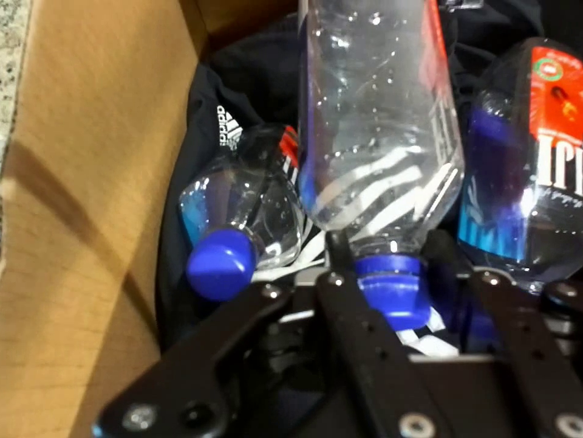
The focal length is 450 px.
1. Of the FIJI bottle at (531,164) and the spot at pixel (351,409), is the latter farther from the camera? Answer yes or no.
no
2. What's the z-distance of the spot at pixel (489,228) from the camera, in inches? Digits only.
9.8
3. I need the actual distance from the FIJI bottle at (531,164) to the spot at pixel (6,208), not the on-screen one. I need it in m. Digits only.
0.236
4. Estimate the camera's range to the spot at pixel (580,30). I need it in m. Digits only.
0.298
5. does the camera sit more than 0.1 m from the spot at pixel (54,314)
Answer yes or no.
yes
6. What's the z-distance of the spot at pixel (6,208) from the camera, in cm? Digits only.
13.8
